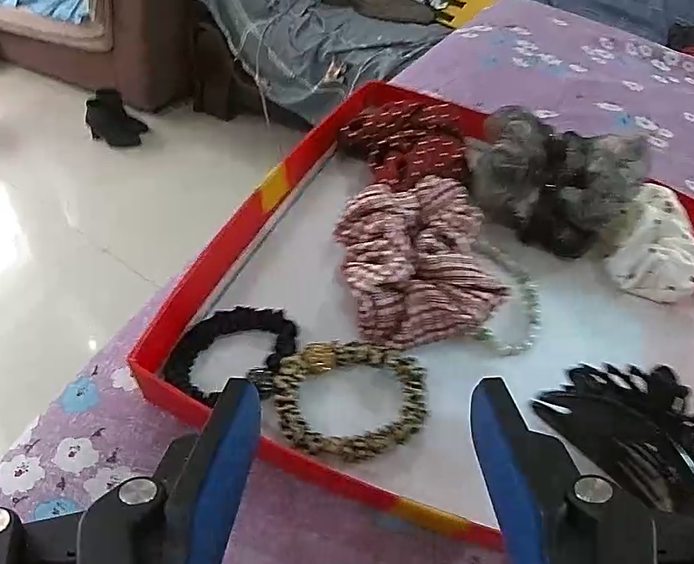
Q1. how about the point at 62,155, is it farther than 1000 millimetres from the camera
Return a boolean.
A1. true

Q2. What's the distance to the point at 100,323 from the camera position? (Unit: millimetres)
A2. 1165

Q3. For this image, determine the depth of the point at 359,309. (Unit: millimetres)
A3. 210

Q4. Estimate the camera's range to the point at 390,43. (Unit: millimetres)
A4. 1312

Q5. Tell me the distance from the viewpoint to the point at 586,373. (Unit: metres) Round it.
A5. 0.20

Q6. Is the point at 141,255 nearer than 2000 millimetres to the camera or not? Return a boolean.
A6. true

